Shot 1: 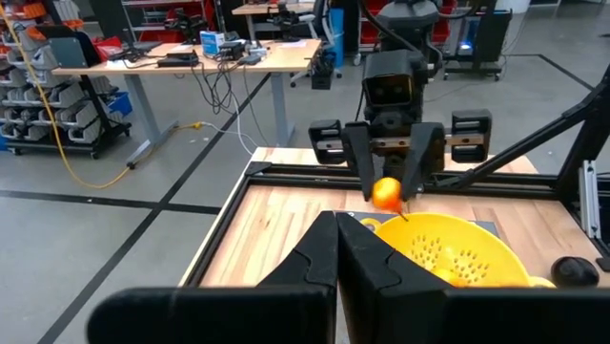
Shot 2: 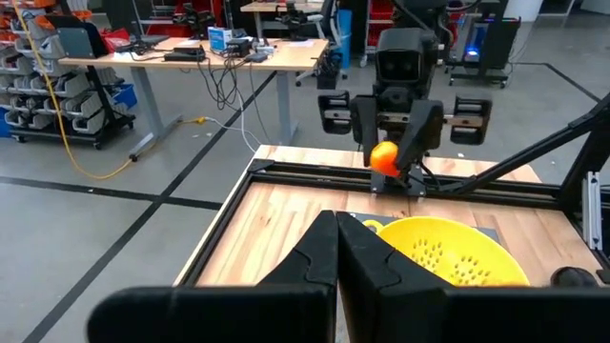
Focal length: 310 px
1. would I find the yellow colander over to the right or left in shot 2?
right
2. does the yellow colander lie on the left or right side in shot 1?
right
